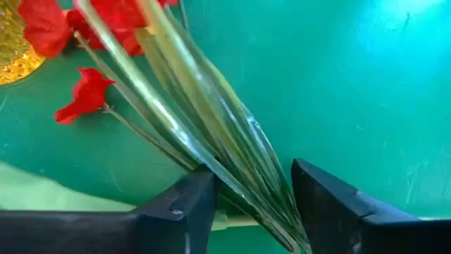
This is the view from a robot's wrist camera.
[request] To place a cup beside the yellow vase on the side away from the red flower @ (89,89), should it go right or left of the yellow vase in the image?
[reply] left
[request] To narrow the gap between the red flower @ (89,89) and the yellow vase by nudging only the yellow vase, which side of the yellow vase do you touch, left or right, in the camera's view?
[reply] left
